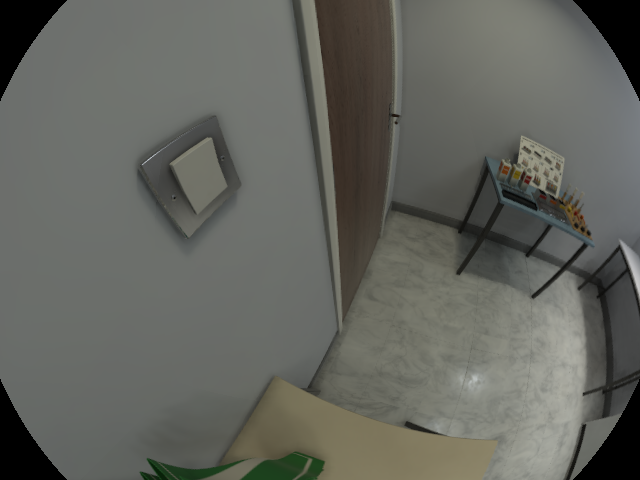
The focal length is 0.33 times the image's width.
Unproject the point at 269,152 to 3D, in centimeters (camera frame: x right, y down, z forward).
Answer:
(-6.6, -11.4, 25.2)

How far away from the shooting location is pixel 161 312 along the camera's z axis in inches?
6.36

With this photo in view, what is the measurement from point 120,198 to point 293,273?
343 mm

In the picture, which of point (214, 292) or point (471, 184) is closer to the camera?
point (214, 292)

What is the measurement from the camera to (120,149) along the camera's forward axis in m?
0.093

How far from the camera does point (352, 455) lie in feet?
0.979

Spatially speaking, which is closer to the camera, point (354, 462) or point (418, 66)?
point (354, 462)

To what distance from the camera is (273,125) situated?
0.785 feet

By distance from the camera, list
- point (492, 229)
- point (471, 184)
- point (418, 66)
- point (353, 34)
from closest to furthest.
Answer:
point (353, 34)
point (418, 66)
point (471, 184)
point (492, 229)

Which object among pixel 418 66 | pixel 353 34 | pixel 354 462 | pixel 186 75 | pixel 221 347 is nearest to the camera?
pixel 186 75

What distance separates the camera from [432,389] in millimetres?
895

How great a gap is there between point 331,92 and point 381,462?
0.816 metres

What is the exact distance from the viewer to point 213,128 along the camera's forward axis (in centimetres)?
15.6

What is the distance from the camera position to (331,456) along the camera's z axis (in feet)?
0.989

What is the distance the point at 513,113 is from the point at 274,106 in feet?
5.099

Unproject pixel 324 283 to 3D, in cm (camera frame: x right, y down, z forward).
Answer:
(1.4, 13.3, 63.5)

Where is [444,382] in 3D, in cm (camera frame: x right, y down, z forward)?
(74.9, 85.8, 90.4)

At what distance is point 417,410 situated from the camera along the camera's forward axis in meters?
0.830

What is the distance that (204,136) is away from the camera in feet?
0.495

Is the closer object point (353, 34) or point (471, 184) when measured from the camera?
point (353, 34)

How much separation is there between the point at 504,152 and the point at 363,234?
1238 millimetres

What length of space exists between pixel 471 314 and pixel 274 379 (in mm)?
1384

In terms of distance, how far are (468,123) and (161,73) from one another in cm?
158.9
